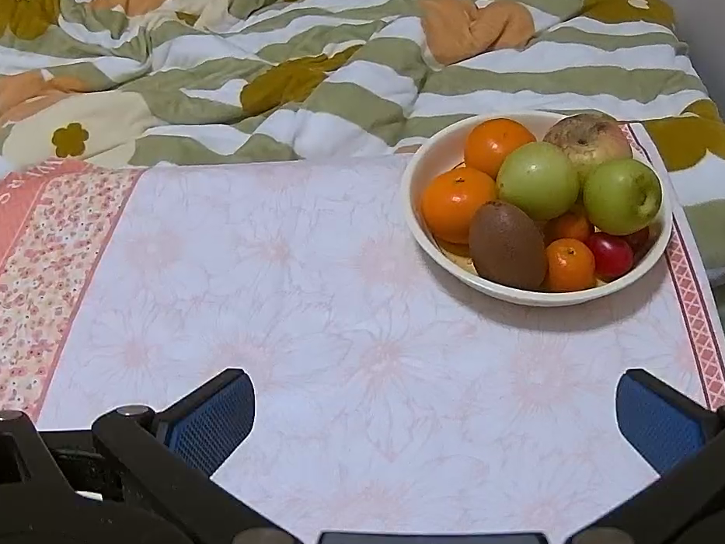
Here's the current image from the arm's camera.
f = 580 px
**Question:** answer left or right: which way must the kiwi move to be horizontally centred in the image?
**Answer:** left

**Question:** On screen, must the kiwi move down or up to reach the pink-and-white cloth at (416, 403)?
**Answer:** down

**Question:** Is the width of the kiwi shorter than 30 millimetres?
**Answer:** Nope.

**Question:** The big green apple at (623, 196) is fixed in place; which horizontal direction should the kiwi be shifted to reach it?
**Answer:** right

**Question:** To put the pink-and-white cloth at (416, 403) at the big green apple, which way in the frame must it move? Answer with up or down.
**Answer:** up

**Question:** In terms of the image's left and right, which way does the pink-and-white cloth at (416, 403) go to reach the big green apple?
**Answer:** right

